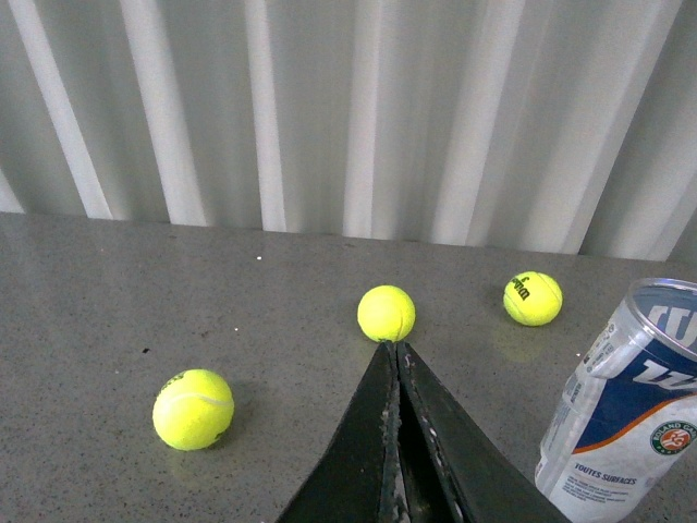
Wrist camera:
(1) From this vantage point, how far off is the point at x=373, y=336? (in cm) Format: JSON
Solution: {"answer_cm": 50}
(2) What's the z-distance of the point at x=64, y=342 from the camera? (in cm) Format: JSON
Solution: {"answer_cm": 49}
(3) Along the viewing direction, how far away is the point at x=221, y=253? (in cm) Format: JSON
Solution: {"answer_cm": 67}
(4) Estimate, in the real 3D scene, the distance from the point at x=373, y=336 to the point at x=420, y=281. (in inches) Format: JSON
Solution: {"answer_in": 7}
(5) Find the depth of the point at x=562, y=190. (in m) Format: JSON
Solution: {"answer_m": 0.66}
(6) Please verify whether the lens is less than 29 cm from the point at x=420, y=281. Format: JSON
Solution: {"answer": false}
